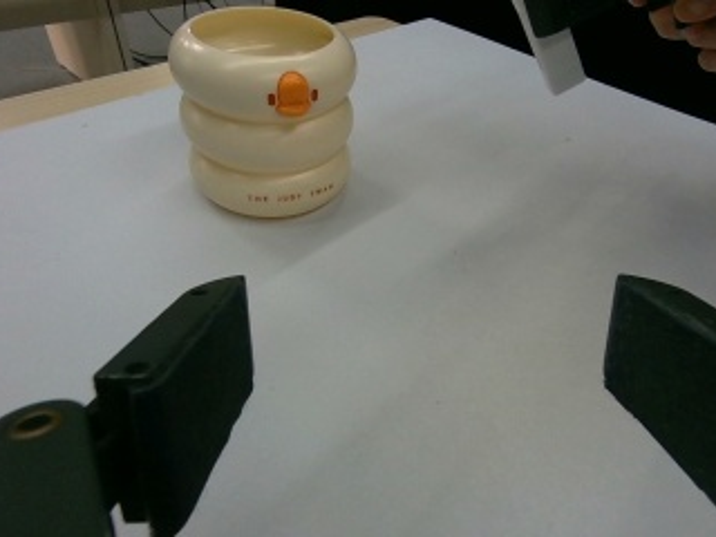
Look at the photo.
[request] Less than 80 centimeters between the lens and point x=493, y=88? (yes/no)
[reply] yes
[request] Depth-wise, how much farther is point x=30, y=206 than point x=488, y=484 (cm)?
[reply] approximately 11.2 centimeters
[request] Please tell me the depth of point x=688, y=439 as seen from the camera. Use cm.
[reply] approximately 7.7 centimeters
[request] I'd like to know the distance between point x=535, y=341 and point x=336, y=352. Use cm.
[reply] approximately 10.6 centimeters
[request] Which is the more distant of point x=535, y=341 and point x=643, y=117?
[reply] point x=643, y=117
[request] Tell me how far it is between point x=488, y=484 and point x=688, y=439. Use cm.
[reply] approximately 13.4 centimeters
